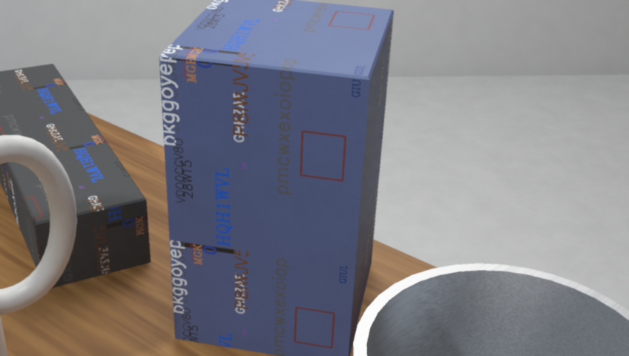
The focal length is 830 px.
### Let me know the depth of the box at pixel (x=274, y=171).
[A] 17.0 in
[B] 11.8 in
[C] 8.2 in
[B] 11.8 in

### Could you estimate how far pixel (x=310, y=110) is from the camera?
[A] 15.9 in
[B] 11.2 in
[B] 11.2 in

### Is pixel (x=187, y=173) less than 8 in out from the lens?
[A] No
[B] Yes
[A] No

### I'd like the distance from the camera to pixel (x=18, y=116).
[A] 17.5 in
[B] 33.9 in
[C] 65.9 in
[A] 17.5 in

### Determine whether pixel (x=73, y=10) is positioned farther from the camera than pixel (x=343, y=277).
[A] No
[B] Yes
[B] Yes

### How far does the camera sit from pixel (x=323, y=0)?
[A] 102.3 in
[B] 217.3 in
[A] 102.3 in

### I want to know how far pixel (x=371, y=31) is from the camera.
[A] 12.4 in
[B] 5.9 in
[C] 2.9 in
[A] 12.4 in

### Distance from pixel (x=310, y=110) to pixel (x=371, y=31)?
[A] 1.9 in
[B] 3.1 in
[C] 1.2 in
[A] 1.9 in

